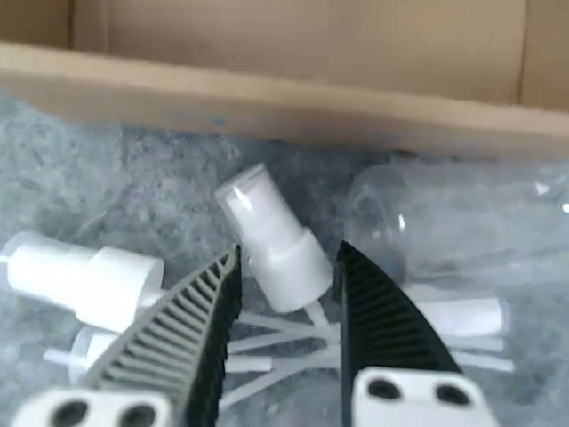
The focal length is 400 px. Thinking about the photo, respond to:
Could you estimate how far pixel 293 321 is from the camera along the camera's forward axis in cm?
13.7

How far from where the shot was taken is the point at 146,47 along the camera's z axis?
0.410ft

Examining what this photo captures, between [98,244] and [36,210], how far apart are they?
21mm

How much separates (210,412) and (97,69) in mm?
75

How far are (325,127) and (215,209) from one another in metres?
0.047

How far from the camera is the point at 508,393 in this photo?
14.5 cm

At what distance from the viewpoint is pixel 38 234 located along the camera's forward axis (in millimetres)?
124

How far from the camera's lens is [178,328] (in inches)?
3.79

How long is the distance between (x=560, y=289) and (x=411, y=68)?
9.4cm

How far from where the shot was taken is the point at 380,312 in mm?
98

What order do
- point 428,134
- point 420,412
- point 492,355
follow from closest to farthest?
point 420,412
point 428,134
point 492,355

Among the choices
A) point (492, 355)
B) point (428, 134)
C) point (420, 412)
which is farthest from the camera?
point (492, 355)

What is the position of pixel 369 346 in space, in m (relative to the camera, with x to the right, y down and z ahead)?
(0.019, 0.028, 0.088)

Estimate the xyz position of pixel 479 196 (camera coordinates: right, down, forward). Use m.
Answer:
(0.067, -0.007, 0.138)

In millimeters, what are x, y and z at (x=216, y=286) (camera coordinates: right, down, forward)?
(-19, 19, 111)

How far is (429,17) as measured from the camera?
0.131m

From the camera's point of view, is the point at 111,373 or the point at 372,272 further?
the point at 372,272

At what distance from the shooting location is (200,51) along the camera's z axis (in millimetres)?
126

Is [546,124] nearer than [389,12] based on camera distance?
Yes

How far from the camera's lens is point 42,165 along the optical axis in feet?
0.401

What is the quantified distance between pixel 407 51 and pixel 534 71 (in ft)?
0.139

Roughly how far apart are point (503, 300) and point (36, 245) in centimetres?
15.3

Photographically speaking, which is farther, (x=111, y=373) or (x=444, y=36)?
(x=444, y=36)
